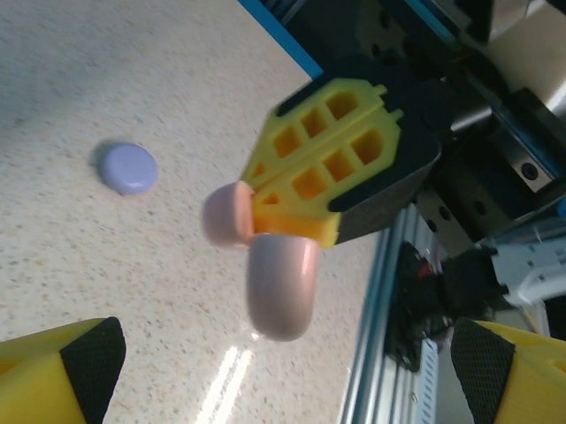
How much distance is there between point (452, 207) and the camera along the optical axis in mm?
141

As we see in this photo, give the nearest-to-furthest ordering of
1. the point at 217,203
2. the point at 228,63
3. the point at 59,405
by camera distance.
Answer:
the point at 59,405 < the point at 217,203 < the point at 228,63

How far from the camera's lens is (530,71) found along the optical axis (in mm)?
108

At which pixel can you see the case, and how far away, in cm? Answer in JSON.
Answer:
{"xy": [281, 283], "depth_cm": 9.3}

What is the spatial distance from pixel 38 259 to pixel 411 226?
551 mm

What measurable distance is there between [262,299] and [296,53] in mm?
591

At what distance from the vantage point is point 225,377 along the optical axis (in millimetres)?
314

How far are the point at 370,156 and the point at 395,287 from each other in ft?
1.46

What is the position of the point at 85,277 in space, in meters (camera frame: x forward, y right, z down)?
(0.273, -0.158, 0.053)

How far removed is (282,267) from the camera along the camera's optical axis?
94 mm

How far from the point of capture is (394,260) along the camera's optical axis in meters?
0.55

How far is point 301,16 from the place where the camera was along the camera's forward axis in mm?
593

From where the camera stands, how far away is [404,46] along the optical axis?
0.12m

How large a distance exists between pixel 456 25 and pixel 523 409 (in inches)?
4.73

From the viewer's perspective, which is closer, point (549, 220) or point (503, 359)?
point (503, 359)

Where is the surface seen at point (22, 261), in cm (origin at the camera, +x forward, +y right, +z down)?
(25.2, -19.3, 3.7)

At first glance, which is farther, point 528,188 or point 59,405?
point 528,188

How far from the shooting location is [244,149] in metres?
0.43
